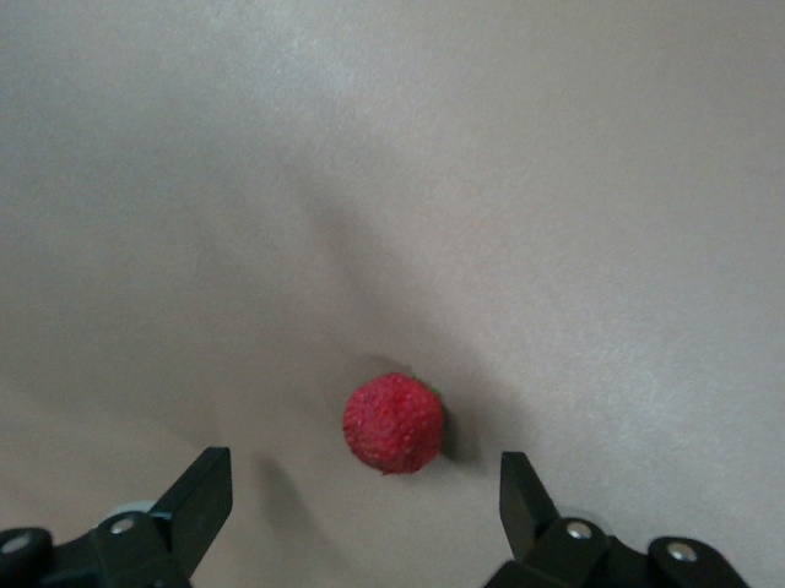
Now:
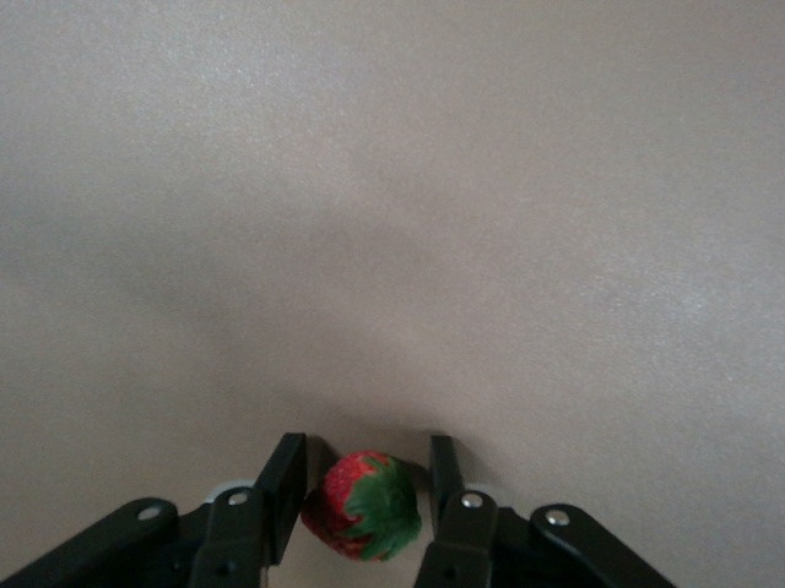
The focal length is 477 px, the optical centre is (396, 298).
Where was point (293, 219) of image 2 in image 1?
[228, 381]
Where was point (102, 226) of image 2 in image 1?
[52, 321]
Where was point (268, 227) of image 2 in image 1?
[203, 378]
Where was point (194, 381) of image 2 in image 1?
[95, 487]
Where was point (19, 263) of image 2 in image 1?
out of view
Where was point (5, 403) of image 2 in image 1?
out of view
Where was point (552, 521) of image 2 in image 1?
on the gripper
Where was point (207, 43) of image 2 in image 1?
[200, 195]
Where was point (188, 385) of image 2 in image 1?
[88, 488]
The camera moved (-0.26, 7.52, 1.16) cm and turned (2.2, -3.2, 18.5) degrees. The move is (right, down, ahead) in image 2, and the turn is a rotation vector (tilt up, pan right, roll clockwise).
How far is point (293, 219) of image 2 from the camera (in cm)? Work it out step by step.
Same point in image 1: (228, 381)
Lens distortion: small
With the camera's turn undone = (228, 381) rotated by (-2.2, 3.2, -18.5) degrees = (293, 443)
Parallax in y = 443 - 219 = 224 px
Pixels from centre = 443 - 298 = 145 px
Depth = (focal length * move down - pixels from centre * move ahead) / parallax = (477 * 7.52 - 145 * 1.16) / 224 = (3587.04 - 168.2) / 224 = 3418.84 / 224 = 15.3 cm
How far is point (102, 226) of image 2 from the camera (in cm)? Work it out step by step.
Same point in image 1: (52, 321)
Lens distortion: small
With the camera's turn undone = (52, 321) rotated by (-2.2, 3.2, -18.5) degrees = (115, 439)
Parallax in y = 439 - 226 = 213 px
Pixels from centre = 439 - 298 = 141 px
Depth = (focal length * move down - pixels from centre * move ahead) / parallax = (477 * 7.52 - 141 * 1.16) / 213 = (3587.04 - 163.56) / 213 = 3423.48 / 213 = 16.1 cm
